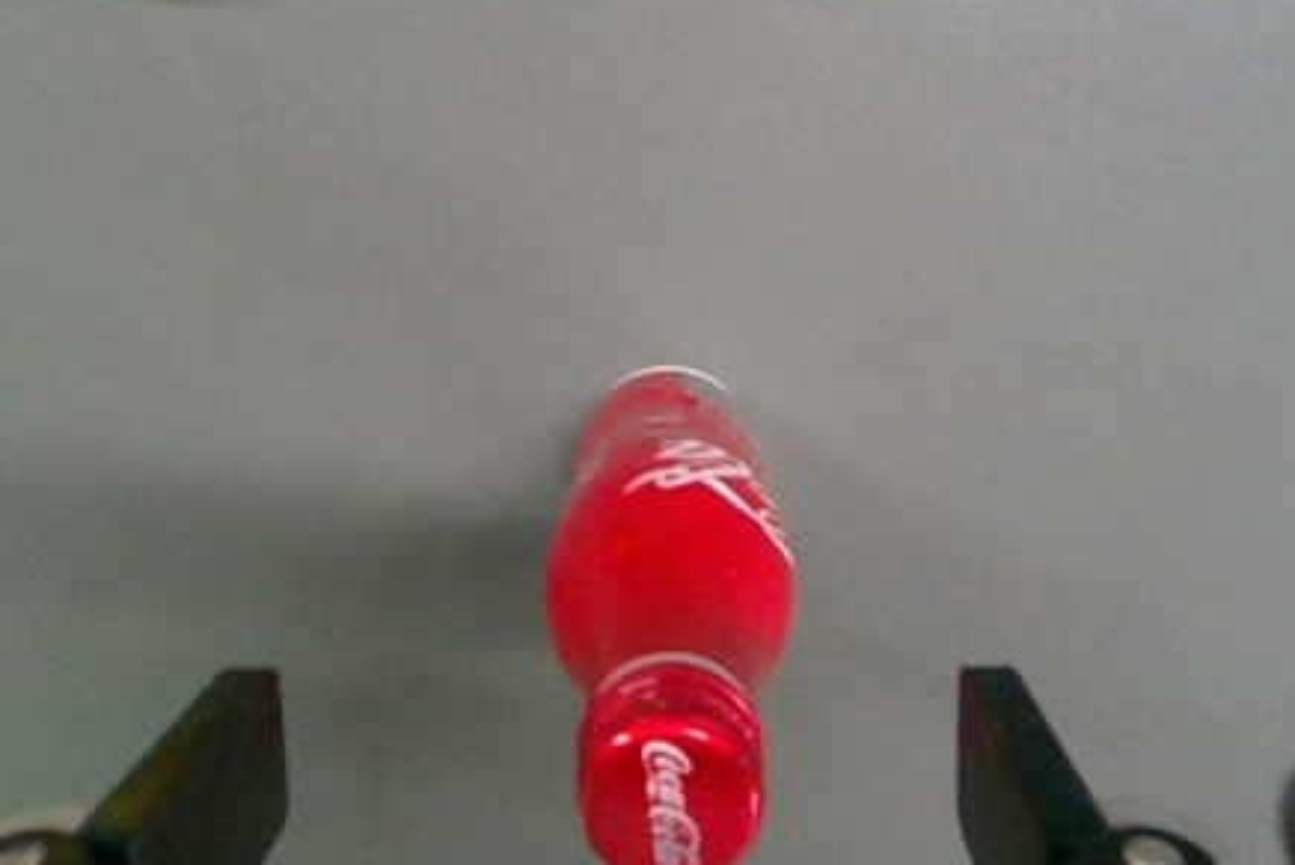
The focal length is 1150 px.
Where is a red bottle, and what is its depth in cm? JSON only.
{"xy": [669, 575], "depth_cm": 20.2}
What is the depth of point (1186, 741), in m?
0.358
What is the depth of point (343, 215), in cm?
32.7
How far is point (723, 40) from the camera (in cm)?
32.4
